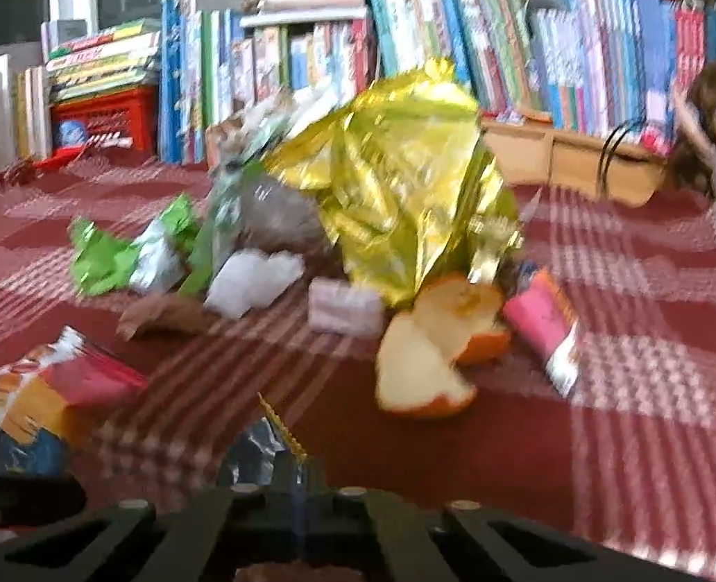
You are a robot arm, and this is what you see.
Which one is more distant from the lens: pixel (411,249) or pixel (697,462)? pixel (411,249)
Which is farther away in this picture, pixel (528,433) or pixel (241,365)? pixel (241,365)
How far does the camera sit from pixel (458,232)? about 28.7 centimetres
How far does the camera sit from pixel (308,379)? about 24.9 centimetres
